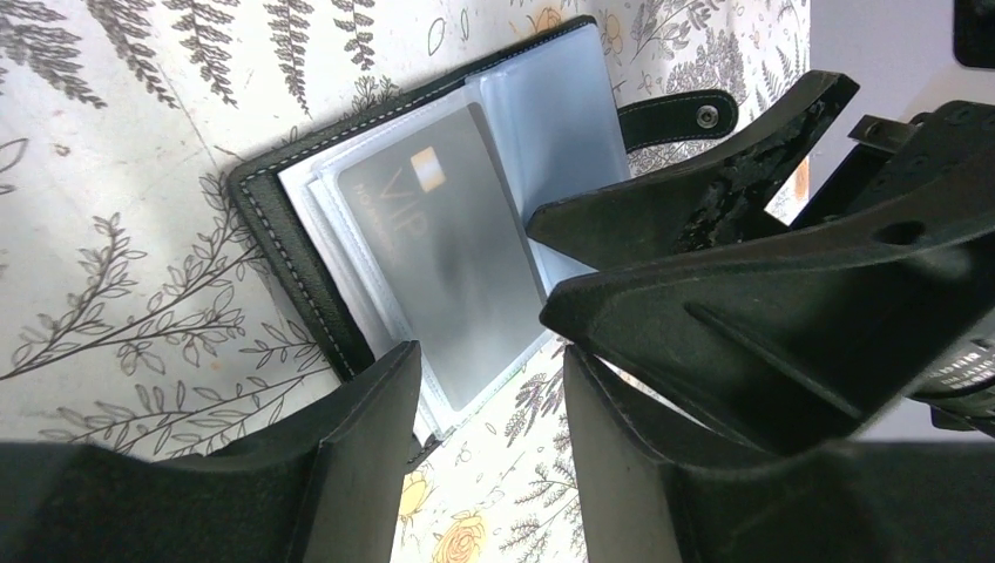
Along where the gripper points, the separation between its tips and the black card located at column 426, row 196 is 4 cm.
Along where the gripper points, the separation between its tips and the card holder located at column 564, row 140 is 8 cm.
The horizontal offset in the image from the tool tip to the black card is 2 cm left.
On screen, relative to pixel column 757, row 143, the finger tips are lower.
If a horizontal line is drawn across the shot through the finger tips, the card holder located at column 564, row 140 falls above it.
